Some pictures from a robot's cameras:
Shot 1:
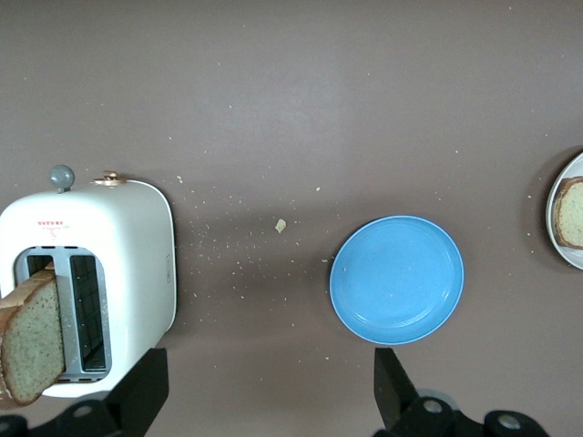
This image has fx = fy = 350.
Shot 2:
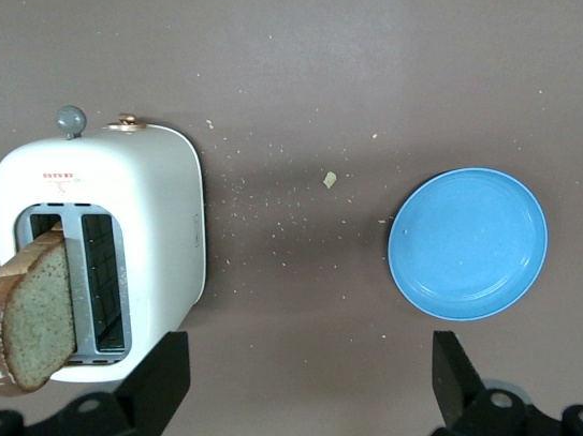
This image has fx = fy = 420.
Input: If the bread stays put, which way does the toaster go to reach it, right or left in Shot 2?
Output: Left
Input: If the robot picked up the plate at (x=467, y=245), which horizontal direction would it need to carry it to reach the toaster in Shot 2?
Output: Left
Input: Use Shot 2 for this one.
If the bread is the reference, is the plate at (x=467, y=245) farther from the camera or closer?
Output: Farther
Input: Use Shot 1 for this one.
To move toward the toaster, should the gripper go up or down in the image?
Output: Up
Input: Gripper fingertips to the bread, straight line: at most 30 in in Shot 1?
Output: Yes
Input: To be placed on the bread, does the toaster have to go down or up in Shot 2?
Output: Down
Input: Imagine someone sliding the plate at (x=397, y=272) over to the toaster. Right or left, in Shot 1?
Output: Left
